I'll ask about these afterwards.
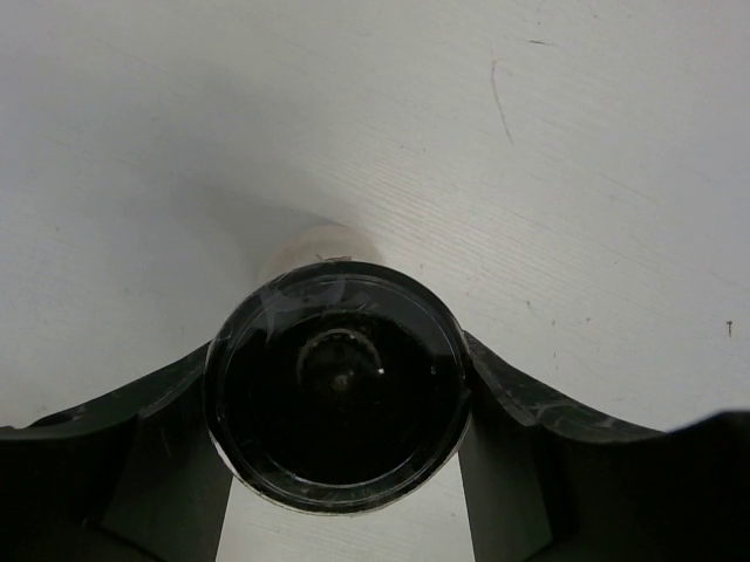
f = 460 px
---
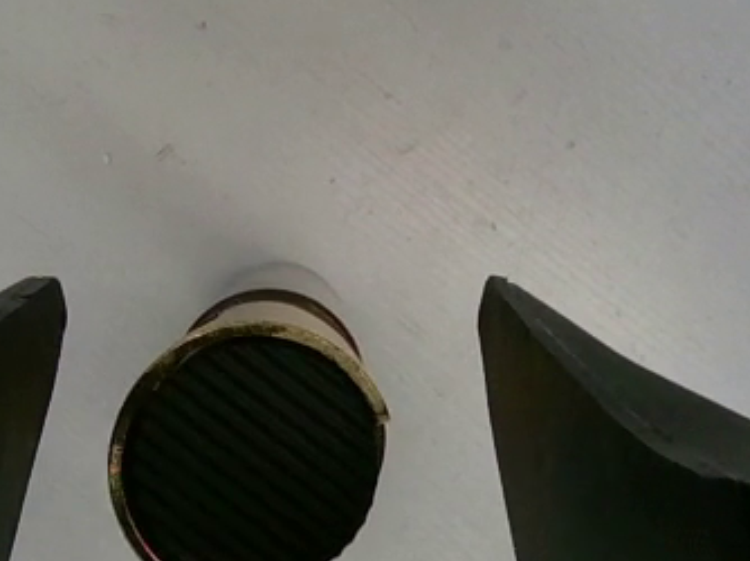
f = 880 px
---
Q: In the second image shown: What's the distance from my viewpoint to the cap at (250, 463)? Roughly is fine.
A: About 13 centimetres
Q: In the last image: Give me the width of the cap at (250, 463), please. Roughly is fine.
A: About 4 centimetres
